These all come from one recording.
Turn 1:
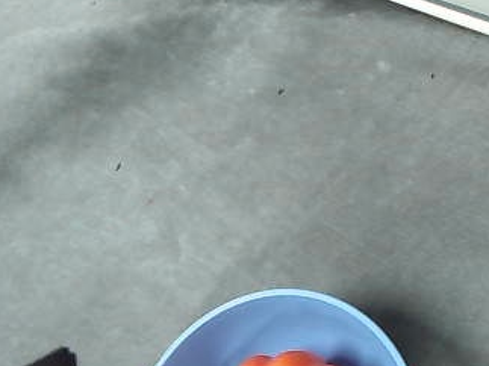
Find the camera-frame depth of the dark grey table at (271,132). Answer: approximately 42.9 centimeters
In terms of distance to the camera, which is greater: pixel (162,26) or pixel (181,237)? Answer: pixel (162,26)
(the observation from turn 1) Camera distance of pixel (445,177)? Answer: approximately 35.9 centimeters
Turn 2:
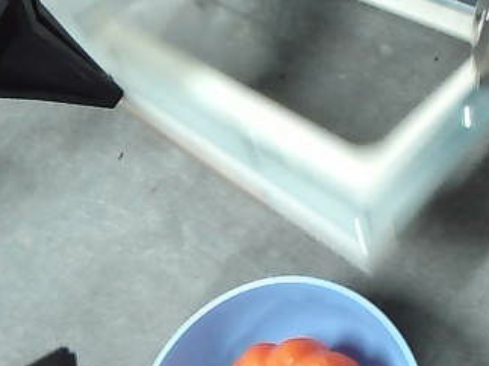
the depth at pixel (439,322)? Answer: approximately 31.9 centimeters
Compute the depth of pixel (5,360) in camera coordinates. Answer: approximately 43.2 centimeters
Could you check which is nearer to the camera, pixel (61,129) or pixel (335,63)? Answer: pixel (335,63)
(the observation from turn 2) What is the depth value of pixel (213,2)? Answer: approximately 50.3 centimeters
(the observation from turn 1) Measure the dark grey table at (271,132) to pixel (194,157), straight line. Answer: approximately 5.5 centimeters
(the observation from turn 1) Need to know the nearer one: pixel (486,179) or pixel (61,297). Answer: pixel (486,179)
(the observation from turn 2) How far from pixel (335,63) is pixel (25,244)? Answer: approximately 23.8 centimeters
